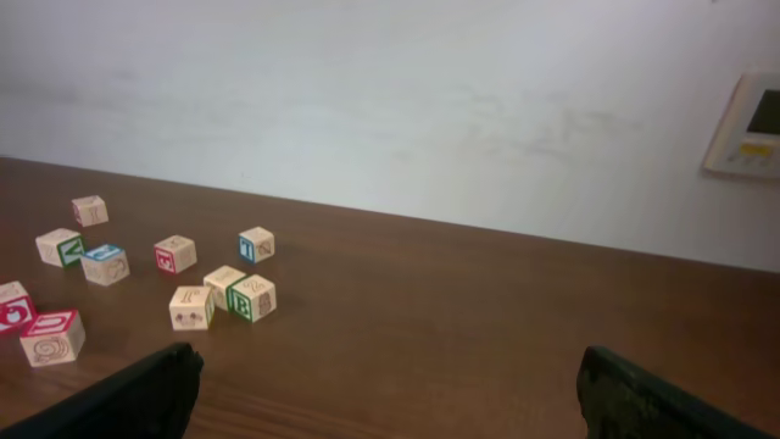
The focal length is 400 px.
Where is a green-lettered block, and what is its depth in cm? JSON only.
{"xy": [251, 296], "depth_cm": 37.7}
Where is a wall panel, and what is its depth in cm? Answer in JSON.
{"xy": [750, 123], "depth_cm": 50.5}
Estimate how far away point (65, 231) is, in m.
0.45
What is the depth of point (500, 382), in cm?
34.6
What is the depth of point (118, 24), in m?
0.60
